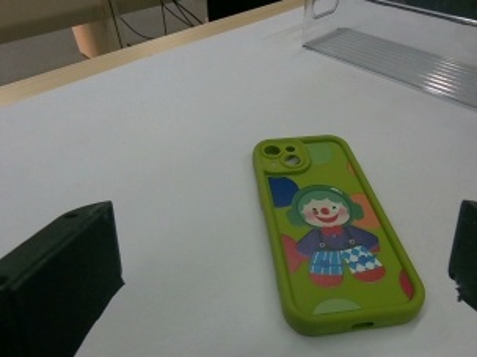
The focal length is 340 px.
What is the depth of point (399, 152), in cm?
28.1
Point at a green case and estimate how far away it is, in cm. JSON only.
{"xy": [350, 287], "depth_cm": 18.1}
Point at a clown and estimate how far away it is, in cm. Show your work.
Pixel: (336, 245)
Opposite edges: (297, 246), (361, 228)
Size in pixels = √((361 − 297)² + (246 − 228)²) = 66 px
Actual size ≈ 4.2 cm
Distance = focal length × actual size ÷ size in pixels = 340 × 4.2 ÷ 66 = 21.6 cm
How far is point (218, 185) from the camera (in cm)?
24.8
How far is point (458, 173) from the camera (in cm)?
26.3
